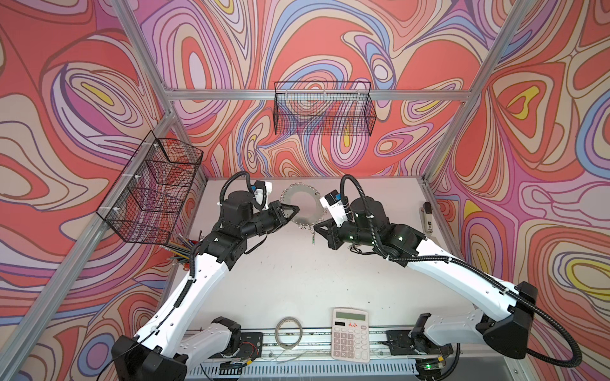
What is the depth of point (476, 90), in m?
0.904
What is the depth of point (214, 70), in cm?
87.7
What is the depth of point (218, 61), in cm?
85.6
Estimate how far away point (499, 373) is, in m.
0.710
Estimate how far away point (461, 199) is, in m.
1.017
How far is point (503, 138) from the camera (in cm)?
79.2
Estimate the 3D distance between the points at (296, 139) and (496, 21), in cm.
82.0
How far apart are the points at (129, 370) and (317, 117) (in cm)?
97.9
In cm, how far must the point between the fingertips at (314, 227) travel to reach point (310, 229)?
1.4
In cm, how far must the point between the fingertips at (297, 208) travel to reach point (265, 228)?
13.0
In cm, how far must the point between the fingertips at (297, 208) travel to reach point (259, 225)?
14.5
